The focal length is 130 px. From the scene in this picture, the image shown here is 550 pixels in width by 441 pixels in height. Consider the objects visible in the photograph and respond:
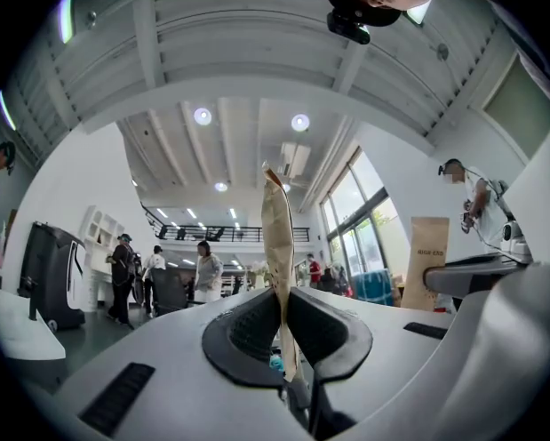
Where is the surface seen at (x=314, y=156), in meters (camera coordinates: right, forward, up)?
(1.662, 5.329, 2.740)

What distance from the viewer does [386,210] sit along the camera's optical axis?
2.75 meters

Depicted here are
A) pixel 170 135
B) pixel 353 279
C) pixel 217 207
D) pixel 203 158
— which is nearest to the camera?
pixel 353 279

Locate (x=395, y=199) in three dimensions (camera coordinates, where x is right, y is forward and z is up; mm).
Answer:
(2469, 2166, 438)

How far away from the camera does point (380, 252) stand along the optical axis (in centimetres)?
279.9

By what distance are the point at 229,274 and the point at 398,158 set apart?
7.83 meters

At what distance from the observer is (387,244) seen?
2647 mm

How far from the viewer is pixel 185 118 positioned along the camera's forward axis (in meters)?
3.73

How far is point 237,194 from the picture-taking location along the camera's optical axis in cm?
709.7

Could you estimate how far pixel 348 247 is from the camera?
13.591 ft

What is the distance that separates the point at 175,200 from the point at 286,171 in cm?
623.9

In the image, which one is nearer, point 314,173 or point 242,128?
point 242,128

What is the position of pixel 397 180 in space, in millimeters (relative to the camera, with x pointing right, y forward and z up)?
(2484, 2087, 837)

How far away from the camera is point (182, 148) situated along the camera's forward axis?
4921mm

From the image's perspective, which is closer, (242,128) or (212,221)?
(242,128)

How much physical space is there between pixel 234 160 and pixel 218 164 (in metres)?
0.93

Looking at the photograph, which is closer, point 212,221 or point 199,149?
point 199,149

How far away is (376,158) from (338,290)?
3.88 meters

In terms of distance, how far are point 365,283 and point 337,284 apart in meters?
2.23

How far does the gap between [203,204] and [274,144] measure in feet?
15.33

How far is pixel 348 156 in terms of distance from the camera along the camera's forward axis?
12.703 ft

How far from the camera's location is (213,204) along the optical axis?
22.137 feet

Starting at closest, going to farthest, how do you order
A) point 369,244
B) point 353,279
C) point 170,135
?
1. point 353,279
2. point 369,244
3. point 170,135
